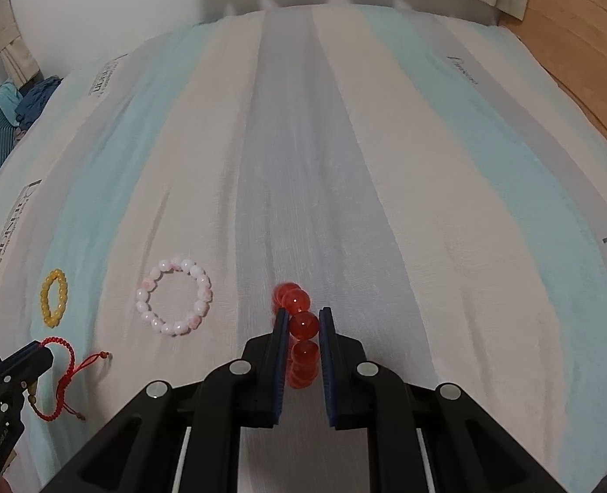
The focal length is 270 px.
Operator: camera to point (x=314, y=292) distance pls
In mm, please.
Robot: 207mm
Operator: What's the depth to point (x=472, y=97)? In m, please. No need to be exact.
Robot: 0.38m
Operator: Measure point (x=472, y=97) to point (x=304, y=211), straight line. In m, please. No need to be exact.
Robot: 0.43m
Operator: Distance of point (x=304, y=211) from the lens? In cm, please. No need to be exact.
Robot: 25cm
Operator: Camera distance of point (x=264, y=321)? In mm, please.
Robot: 197mm
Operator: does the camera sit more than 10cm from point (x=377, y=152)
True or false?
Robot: true
